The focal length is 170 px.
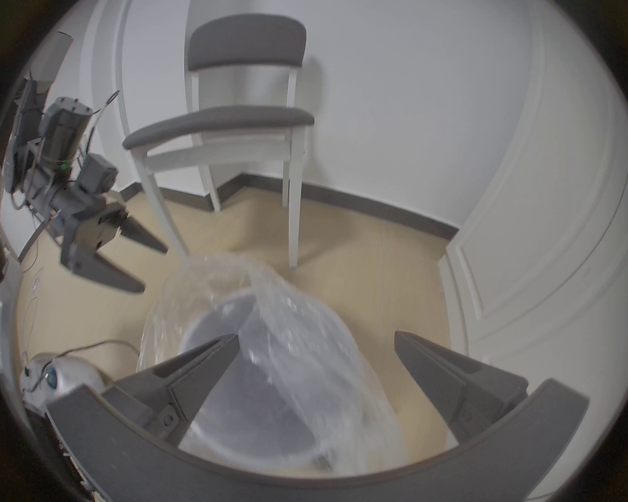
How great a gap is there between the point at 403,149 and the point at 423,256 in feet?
1.50

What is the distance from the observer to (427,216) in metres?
0.72

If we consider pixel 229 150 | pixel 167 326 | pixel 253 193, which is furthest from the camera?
pixel 253 193

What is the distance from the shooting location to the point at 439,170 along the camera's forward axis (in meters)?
0.56

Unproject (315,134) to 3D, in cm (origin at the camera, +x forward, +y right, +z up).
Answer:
(62.7, 0.5, 49.3)

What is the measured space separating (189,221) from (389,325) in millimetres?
914

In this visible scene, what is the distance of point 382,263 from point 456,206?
48.1 cm

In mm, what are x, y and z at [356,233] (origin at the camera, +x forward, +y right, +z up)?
(721, 182, 76)

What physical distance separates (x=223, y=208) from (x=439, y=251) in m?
1.08

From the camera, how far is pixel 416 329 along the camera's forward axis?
441 mm

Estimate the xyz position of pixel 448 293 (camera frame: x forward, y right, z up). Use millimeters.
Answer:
(504, 488, -152)

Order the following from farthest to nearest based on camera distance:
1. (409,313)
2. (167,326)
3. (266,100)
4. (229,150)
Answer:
(266,100), (409,313), (167,326), (229,150)

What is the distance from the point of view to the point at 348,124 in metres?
0.56

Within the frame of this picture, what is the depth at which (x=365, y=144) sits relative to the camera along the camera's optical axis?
23.71 inches

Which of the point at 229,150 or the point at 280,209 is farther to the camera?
the point at 280,209

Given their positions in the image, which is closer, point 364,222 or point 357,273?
point 357,273

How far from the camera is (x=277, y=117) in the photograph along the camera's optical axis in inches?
8.91

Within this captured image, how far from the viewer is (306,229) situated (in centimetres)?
70.6

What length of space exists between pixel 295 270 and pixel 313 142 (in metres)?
0.55

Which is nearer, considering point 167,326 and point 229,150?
point 229,150

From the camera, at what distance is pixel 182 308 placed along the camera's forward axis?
398 millimetres

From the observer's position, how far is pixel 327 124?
58.5 centimetres

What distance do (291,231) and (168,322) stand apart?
0.44m
